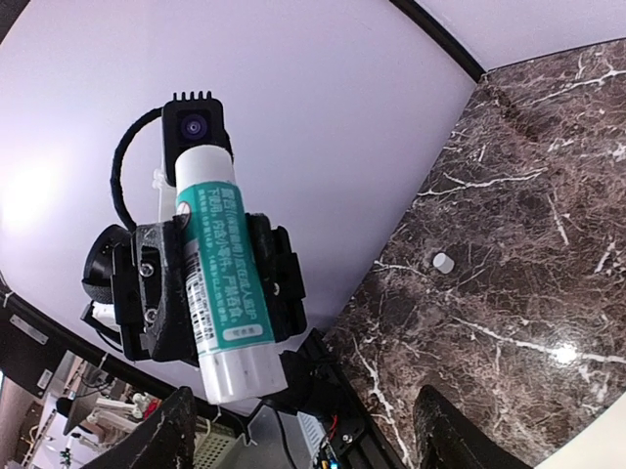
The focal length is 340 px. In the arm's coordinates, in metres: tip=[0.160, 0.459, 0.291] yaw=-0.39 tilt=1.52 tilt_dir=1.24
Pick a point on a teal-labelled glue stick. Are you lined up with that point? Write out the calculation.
Teal-labelled glue stick: pixel (238, 354)
Spot straight below the gripper: (305, 405)
Error right in the image: about 0.008 m (measured in the arm's xy plane; from this camera angle, the point appears left of the landing spot)
Error up in the image: about 0.001 m
Image right, in the arm's axes = (cos(yaw), sin(yaw)) = (cos(-0.39), sin(-0.39)) = (0.925, -0.380)
Image up, in the arm's axes = (-sin(yaw), cos(yaw)) = (0.380, 0.925)
Move = error right * image right + error up * image up = 0.008 * (0.925, -0.380) + 0.001 * (0.380, 0.925) = (0.008, -0.002) m
New position = tip + move = (0.160, 0.459) + (0.008, -0.002) = (0.168, 0.457) m
Distance to move = sqrt(0.008^2 + (-0.002)^2) = 0.008 m
Lined up (within 0.02 m)? 0.008 < 0.02, so yes
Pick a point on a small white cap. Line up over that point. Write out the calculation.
Small white cap: pixel (442, 263)
Spot straight below the gripper: (305, 405)
Error right in the image: about -0.010 m (measured in the arm's xy plane; from this camera angle, the point appears right of the landing spot)
Error up in the image: about 0.317 m
Image right, in the arm's axes = (cos(yaw), sin(yaw)) = (cos(-0.39), sin(-0.39)) = (0.925, -0.380)
Image up, in the arm's axes = (-sin(yaw), cos(yaw)) = (0.380, 0.925)
Move = error right * image right + error up * image up = -0.010 * (0.925, -0.380) + 0.317 * (0.380, 0.925) = (0.111, 0.297) m
New position = tip + move = (0.160, 0.459) + (0.111, 0.297) = (0.271, 0.756) m
Distance to move = sqrt(0.111^2 + 0.297^2) = 0.317 m
Lined up before moving (within 0.02 m)? 0.317 >= 0.02, so no
